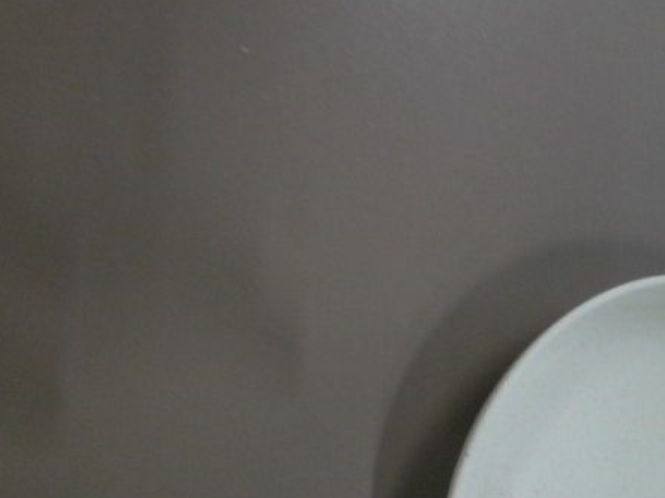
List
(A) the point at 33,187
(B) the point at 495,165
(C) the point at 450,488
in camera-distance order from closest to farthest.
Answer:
(A) the point at 33,187, (C) the point at 450,488, (B) the point at 495,165

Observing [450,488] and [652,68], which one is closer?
[450,488]

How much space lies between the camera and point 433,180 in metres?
0.241

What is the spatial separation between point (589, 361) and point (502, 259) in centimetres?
5.0

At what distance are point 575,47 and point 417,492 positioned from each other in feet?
0.566

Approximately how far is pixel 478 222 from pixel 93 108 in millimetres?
130

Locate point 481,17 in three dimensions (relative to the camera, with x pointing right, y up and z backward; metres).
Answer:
(0.053, 0.083, -0.248)

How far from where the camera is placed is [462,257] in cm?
24.2

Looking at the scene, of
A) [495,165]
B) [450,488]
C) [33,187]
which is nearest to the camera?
[33,187]

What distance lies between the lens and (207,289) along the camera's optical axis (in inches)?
8.58

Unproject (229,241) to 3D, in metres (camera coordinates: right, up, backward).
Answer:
(-0.032, 0.002, -0.221)

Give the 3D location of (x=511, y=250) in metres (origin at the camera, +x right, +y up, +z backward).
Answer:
(0.064, -0.001, -0.247)

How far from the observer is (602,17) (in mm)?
262

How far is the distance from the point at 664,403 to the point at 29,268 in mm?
226

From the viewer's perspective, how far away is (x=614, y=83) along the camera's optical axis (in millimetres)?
262

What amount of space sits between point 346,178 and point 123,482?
0.116 m

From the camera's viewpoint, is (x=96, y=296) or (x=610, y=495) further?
(x=610, y=495)

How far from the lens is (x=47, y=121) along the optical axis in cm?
20.8

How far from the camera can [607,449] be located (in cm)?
24.9

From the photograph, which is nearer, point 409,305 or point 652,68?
point 409,305

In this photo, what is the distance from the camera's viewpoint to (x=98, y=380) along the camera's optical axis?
20.8 cm

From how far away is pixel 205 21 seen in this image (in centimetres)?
22.2

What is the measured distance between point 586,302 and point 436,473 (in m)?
0.079
